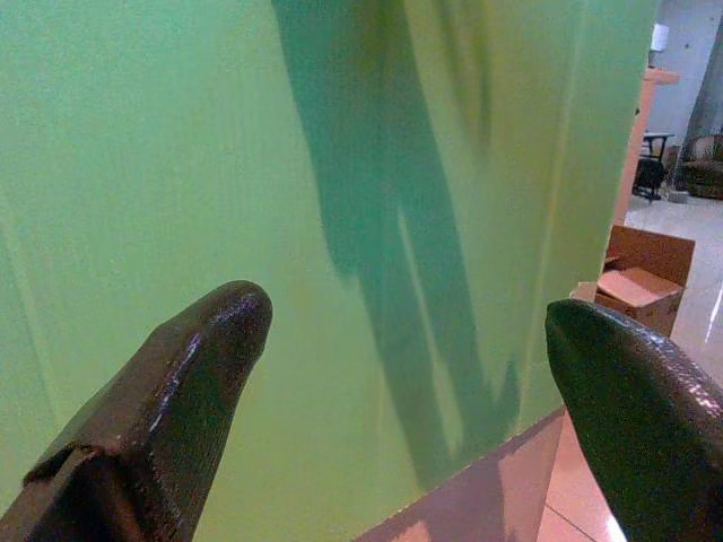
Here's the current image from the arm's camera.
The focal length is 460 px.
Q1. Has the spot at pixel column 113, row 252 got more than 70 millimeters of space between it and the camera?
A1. yes

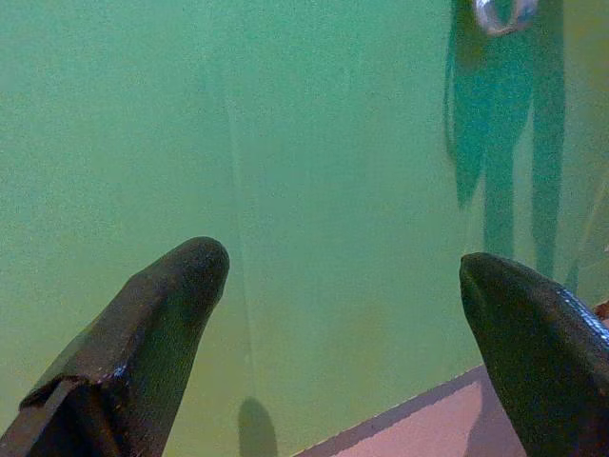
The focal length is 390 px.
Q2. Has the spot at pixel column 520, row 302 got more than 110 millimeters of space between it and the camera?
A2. no

